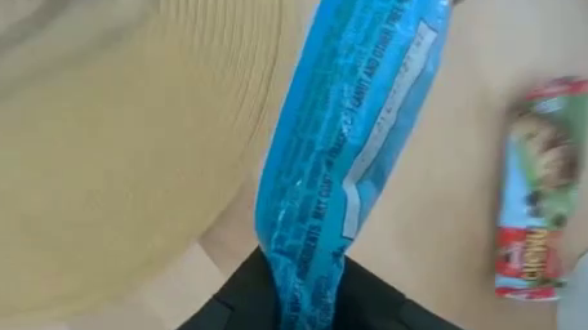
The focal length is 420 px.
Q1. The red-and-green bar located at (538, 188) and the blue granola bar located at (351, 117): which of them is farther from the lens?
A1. the red-and-green bar

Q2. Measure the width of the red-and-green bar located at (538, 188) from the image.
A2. roughly 1.6 inches

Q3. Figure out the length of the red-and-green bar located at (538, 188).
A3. roughly 5.0 inches

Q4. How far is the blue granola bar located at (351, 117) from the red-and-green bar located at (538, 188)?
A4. roughly 8.1 inches

